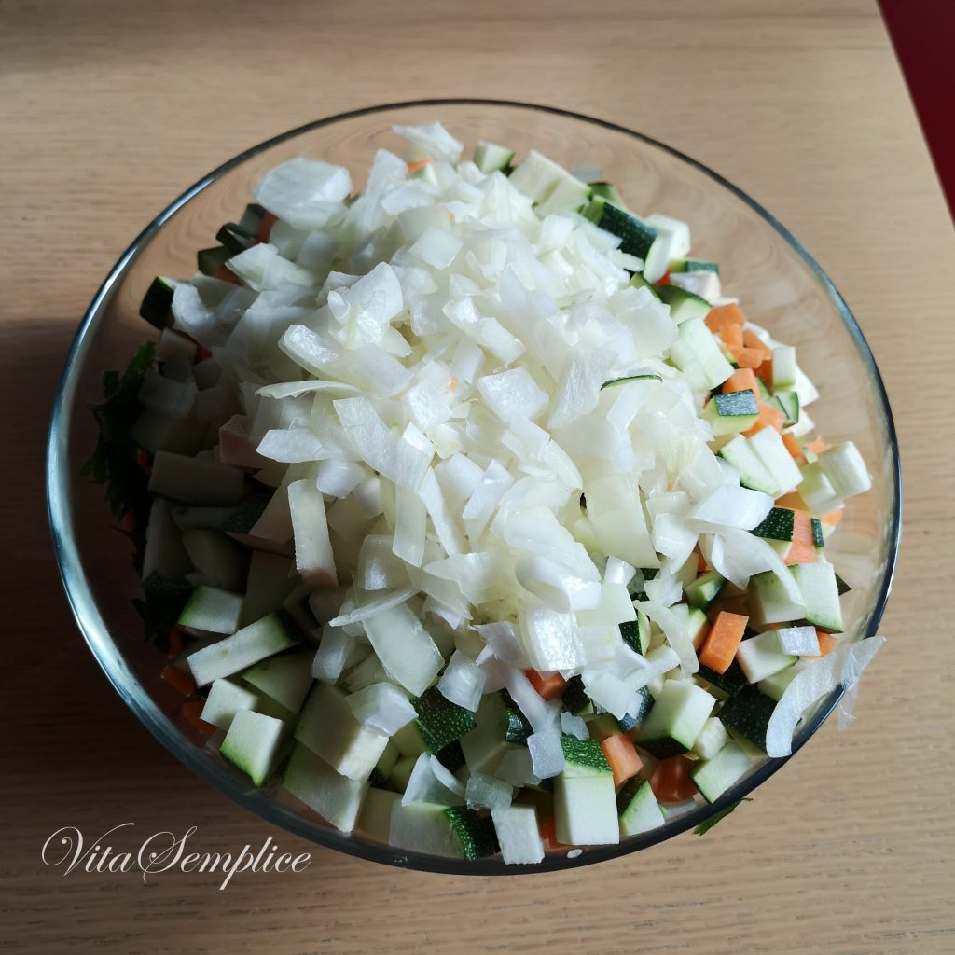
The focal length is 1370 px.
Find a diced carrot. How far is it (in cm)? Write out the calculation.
Location: (723, 641)
Opposite edges: (710, 668), (737, 613)
Size in pixels = sqrt((737 - 710)^2 + (668 - 613)^2) = 61 px
Real size: about 1.6 cm
Distance = focal length * real size / size in pixels = 1370 * 1.6 / 61 = 35.9 cm
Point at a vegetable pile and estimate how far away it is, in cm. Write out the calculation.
Location: (478, 507)
Opposite edges: (158, 278), (788, 730)
Size in pixels = sqrt((788 - 158)^2 + (730 - 278)^2) = 775 px
Real size: about 19.7 cm
Distance = focal length * real size / size in pixels = 1370 * 19.7 / 775 = 34.8 cm
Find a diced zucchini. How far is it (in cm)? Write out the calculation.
Location: (242, 648)
Opposite edges: (192, 672), (291, 628)
Size in pixels = sqrt((291 - 192)^2 + (672 - 628)^2) = 108 px
Real size: about 2.7 cm
Distance = focal length * real size / size in pixels = 1370 * 2.7 / 108 = 34.3 cm
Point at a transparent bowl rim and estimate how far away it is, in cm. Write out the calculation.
Location: (257, 796)
Opposite edges: (57, 556), (900, 510)
Size in pixels = sqrt((900 - 57)^2 + (556 - 510)^2) = 844 px
Real size: about 22.0 cm
Distance = focal length * real size / size in pixels = 1370 * 22.0 / 844 = 35.7 cm
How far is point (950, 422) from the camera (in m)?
0.453
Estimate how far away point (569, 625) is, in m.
0.328
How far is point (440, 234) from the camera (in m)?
0.359
